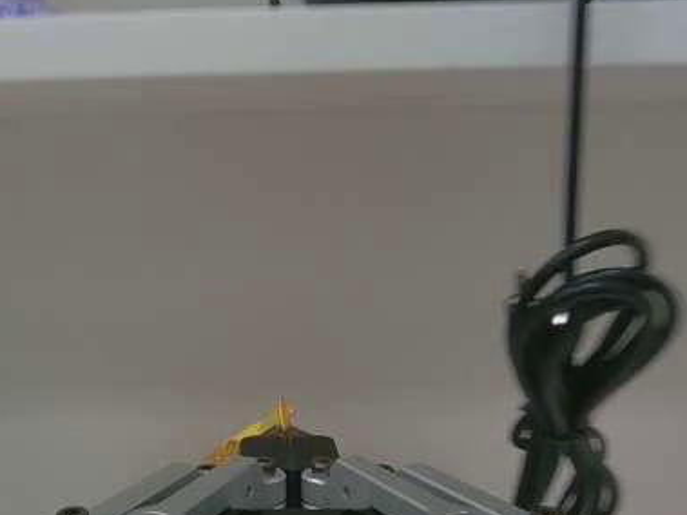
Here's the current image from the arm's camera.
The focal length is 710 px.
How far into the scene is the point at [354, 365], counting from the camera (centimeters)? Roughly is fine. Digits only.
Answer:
48
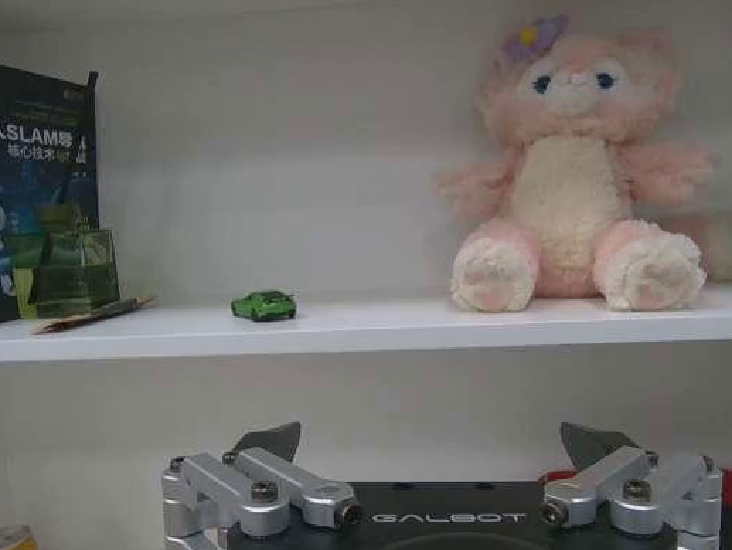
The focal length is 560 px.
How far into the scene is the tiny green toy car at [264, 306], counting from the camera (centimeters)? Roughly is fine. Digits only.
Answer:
48
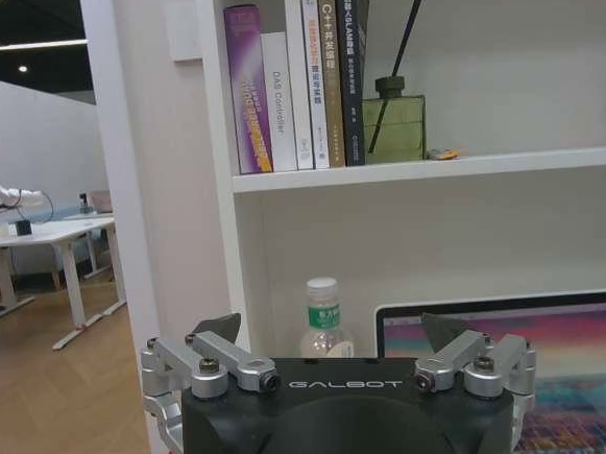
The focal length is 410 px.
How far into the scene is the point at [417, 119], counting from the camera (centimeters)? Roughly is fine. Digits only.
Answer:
56
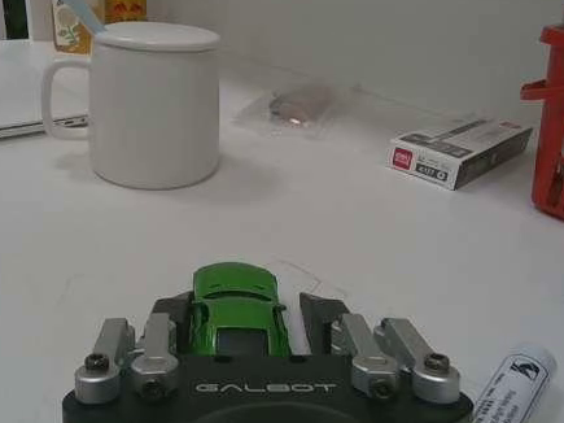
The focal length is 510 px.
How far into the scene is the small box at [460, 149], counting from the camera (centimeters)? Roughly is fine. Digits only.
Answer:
40
